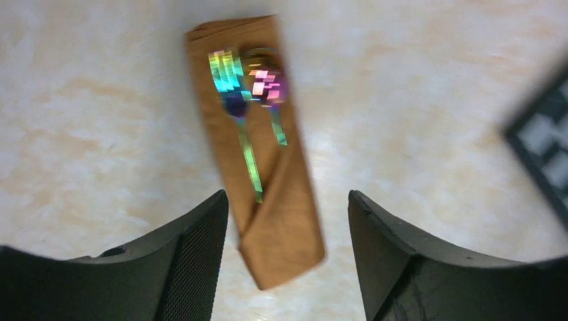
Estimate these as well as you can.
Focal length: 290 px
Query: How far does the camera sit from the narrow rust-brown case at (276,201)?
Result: About 28.3 centimeters from the camera.
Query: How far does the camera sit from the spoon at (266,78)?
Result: About 24.4 centimeters from the camera.
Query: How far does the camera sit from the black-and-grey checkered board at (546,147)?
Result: About 34.9 centimeters from the camera.
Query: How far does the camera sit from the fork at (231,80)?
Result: About 24.4 centimeters from the camera.
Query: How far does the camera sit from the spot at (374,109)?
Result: About 30.5 centimeters from the camera.
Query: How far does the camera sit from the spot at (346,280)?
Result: About 36.4 centimeters from the camera.
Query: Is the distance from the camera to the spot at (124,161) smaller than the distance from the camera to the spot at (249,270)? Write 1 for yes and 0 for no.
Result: 1
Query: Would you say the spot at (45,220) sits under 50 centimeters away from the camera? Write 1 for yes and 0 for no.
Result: 1
